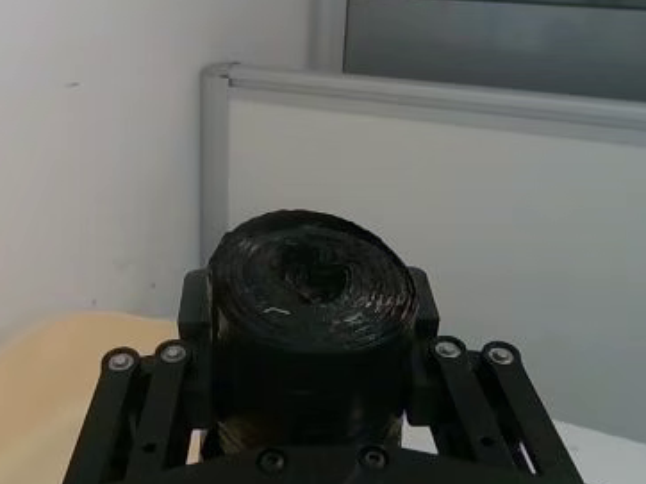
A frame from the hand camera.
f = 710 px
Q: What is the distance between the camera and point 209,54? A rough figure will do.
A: 69 cm
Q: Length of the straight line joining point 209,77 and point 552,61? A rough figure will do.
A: 40 cm
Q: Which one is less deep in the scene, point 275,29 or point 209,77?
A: point 209,77
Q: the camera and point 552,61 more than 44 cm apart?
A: yes
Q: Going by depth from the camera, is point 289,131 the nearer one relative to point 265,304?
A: no
